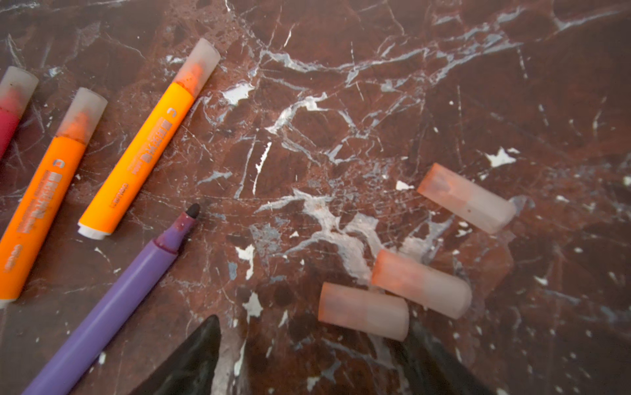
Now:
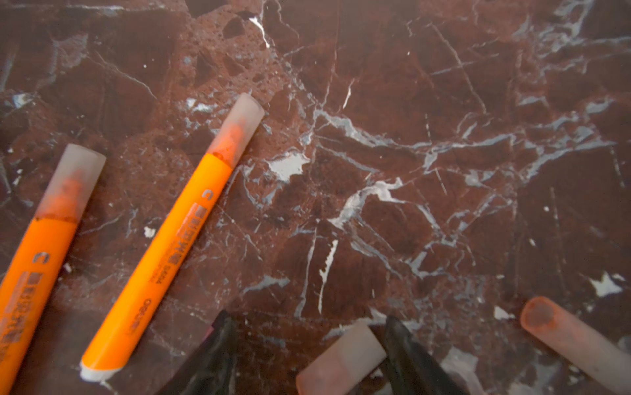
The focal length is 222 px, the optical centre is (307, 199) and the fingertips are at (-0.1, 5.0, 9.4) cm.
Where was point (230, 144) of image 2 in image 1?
[190, 76]
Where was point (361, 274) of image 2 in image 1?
[288, 165]
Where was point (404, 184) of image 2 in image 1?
[328, 96]
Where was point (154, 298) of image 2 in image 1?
[131, 184]
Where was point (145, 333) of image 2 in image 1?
[126, 214]
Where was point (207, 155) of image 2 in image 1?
[172, 84]
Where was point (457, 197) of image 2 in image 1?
[373, 102]
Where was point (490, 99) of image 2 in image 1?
[409, 23]
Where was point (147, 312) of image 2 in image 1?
[125, 194]
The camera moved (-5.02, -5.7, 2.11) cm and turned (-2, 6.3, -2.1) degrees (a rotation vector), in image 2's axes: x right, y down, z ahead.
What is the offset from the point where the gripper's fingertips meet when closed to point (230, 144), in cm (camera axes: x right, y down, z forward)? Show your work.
Same point in image 1: (190, 76)
Lens distortion: small
Corrected for the turn = (190, 76) rotated by (2, -6.3, 2.1) degrees = (159, 52)
Parallax in y = 52 − 144 = -92 px
Pixels from centre = 52 − 199 = -147 px
Depth = (focal length × move down − pixels from centre × move ahead) ÷ parallax = (222 × (-5.7) − (-147) × 2.11) ÷ (-92) = (-1265.4 − (-310.17)) ÷ (-92) = -955.23 ÷ (-92) = 10.4 cm
Right of the camera ≈ -3.6 cm
Down from the camera ≈ -2.4 cm
From the fingertips = (right, down, depth) − fingertips = (-3.6, -2.4, 10.4) − (-0.1, 5.0, 9.4) = (-3.5, -7.4, 1.0) cm
Between the fingers? no
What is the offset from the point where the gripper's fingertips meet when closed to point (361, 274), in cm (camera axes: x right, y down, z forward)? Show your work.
Same point in image 1: (288, 165)
Lens distortion: small
Corrected for the turn = (288, 165) rotated by (2, -6.3, 2.1) degrees = (264, 155)
Parallax in y = 155 − 274 = -119 px
Pixels from centre = 155 − 199 = -44 px
Depth = (focal length × move down − pixels from centre × move ahead) ÷ parallax = (222 × (-5.7) − (-44) × 2.11) ÷ (-119) = (-1265.4 − (-92.84)) ÷ (-119) = -1172.56 ÷ (-119) = 9.9 cm
Right of the camera ≈ 2.4 cm
Down from the camera ≈ 3.2 cm
From the fingertips = (right, down, depth) − fingertips = (2.4, 3.2, 9.9) − (-0.1, 5.0, 9.4) = (2.5, -1.8, 0.5) cm
Between the fingers? maybe
